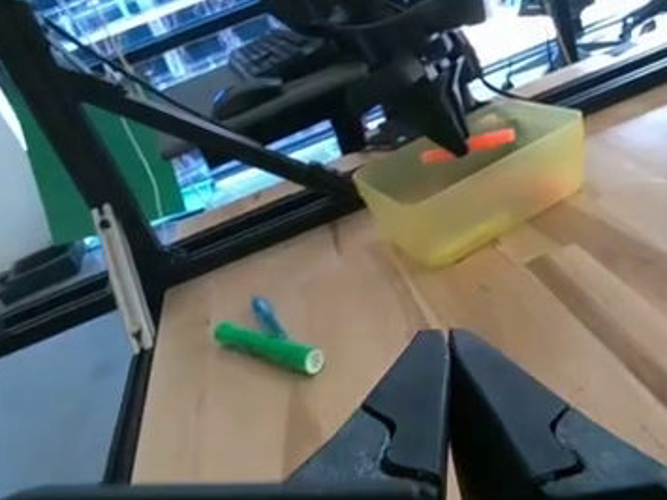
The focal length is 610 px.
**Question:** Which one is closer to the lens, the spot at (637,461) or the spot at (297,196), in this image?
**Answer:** spot at (637,461)

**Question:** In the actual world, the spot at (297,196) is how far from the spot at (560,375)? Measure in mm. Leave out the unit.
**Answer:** 408

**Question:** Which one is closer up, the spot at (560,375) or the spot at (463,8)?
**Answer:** spot at (560,375)

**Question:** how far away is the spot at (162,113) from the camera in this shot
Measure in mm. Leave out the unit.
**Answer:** 599

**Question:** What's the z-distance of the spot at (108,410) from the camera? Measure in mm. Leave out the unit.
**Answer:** 518

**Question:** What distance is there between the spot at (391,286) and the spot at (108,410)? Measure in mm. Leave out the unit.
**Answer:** 255

